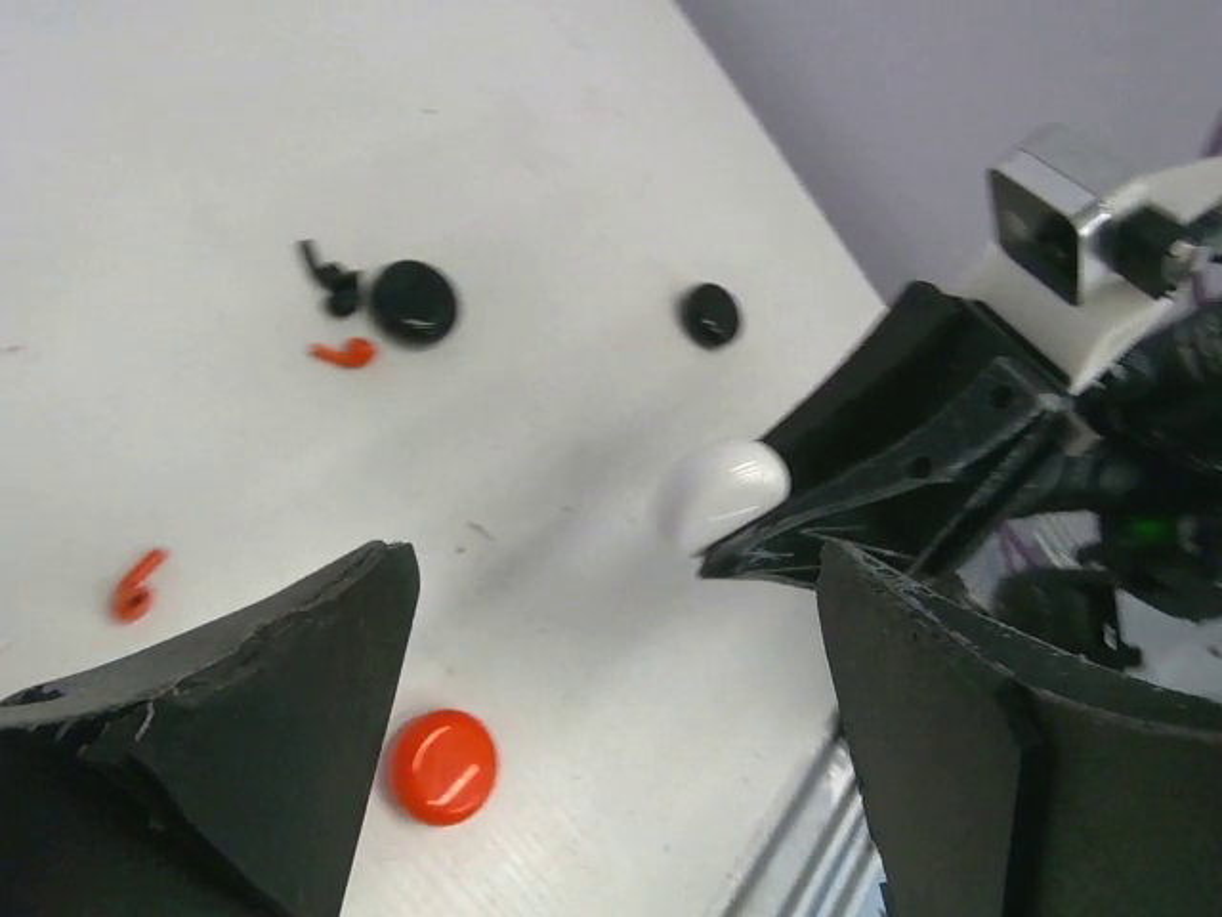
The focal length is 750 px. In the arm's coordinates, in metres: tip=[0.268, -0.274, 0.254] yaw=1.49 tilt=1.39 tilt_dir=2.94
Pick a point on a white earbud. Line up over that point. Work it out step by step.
White earbud: pixel (715, 491)
Spot straight below the gripper: (322, 713)
Error right in the picture ≈ 0.070 m
Error up in the picture ≈ 0.052 m
Picture right, in the arm's axes = (cos(yaw), sin(yaw)) = (cos(1.49), sin(1.49)) = (0.081, 0.997)
Picture up, in the arm's axes = (-sin(yaw), cos(yaw)) = (-0.997, 0.081)
Move = error right * picture right + error up * picture up = 0.070 * (0.081, 0.997) + 0.052 * (-0.997, 0.081) = (-0.046, 0.074) m
Goal = tip + move = (0.268, -0.274) + (-0.046, 0.074) = (0.222, -0.200) m
Length of the move = sqrt((-0.046)^2 + 0.074^2) = 0.087 m
Lined up before the move (within 0.02 m)? 0.087 >= 0.02, so no
